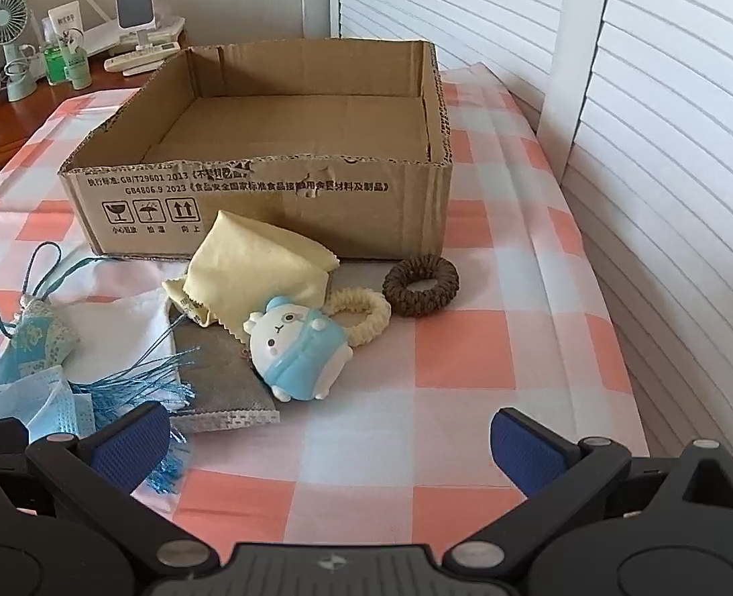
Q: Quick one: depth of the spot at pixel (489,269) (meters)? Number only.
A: 0.326
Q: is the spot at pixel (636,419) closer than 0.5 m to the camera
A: Yes.
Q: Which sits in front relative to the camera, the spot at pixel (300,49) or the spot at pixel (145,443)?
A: spot at pixel (145,443)
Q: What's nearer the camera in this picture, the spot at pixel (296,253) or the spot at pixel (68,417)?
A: spot at pixel (68,417)
